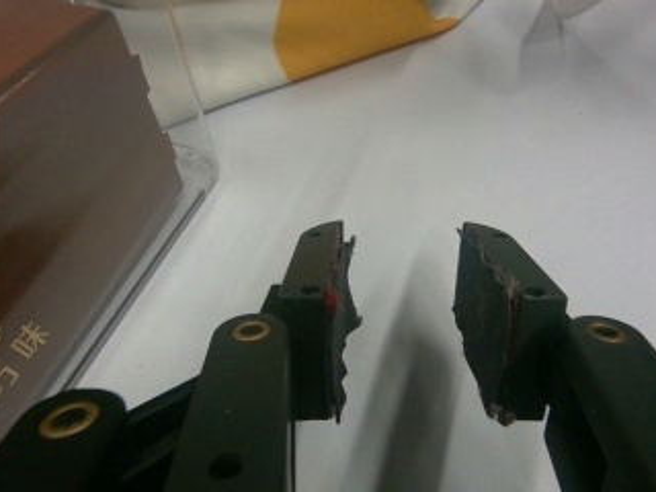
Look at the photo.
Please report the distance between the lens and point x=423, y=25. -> 7.3 inches
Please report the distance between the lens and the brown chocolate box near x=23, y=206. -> 3.4 inches
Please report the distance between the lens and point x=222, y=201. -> 5.8 inches
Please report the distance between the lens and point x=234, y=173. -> 6.1 inches
